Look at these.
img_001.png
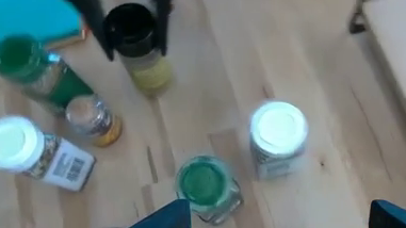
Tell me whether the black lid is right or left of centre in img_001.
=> left
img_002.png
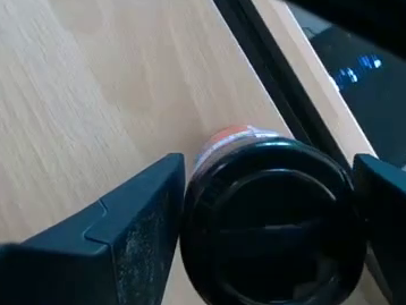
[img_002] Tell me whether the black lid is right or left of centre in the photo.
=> right
